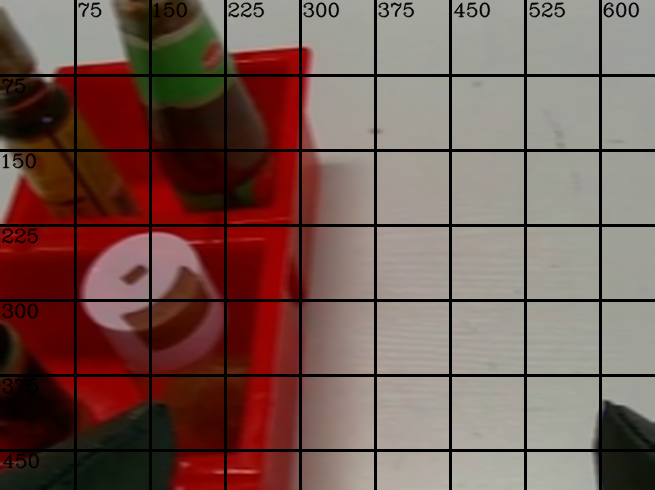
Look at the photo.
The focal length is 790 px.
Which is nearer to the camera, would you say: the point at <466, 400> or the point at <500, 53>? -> The point at <466, 400>, I think.
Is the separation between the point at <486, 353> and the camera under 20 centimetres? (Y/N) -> N
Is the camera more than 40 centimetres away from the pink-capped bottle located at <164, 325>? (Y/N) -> N
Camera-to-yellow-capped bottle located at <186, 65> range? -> I'd estimate 32.9 centimetres.
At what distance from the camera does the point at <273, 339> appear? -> Around 32.4 centimetres.
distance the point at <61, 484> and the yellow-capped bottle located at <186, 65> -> Around 24.7 centimetres.
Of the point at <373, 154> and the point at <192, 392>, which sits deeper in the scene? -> That would be the point at <373, 154>.
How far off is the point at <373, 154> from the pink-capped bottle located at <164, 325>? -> Around 22.4 centimetres, point to point.
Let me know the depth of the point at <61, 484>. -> That's 10.5 centimetres.
